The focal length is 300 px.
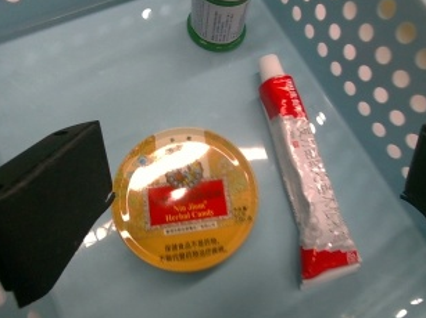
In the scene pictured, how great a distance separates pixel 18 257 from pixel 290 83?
0.151 m

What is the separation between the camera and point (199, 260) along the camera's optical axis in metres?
0.137

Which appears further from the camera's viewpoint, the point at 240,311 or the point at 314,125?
the point at 314,125

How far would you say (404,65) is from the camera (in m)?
0.133

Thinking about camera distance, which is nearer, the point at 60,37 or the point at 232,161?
the point at 232,161

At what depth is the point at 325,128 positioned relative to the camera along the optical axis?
0.611ft

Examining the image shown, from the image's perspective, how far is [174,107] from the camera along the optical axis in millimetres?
185

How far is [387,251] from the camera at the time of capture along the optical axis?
16.5cm

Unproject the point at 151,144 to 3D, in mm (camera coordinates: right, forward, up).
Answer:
(-30, 151, 7)

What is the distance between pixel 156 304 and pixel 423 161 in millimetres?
136

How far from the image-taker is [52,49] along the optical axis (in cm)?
19.2

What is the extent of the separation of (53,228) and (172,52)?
155 mm

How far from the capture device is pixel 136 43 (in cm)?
19.7

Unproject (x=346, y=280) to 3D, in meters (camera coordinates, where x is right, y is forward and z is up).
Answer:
(0.073, 0.159, -0.067)

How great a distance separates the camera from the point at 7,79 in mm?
184

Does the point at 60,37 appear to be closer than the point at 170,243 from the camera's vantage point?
No

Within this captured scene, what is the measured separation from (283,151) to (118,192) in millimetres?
88

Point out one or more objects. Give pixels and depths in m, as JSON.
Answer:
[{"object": "yellow lozenge tin", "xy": [183, 200], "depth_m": 0.145}, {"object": "blue basket", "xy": [387, 83], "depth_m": 0.145}]
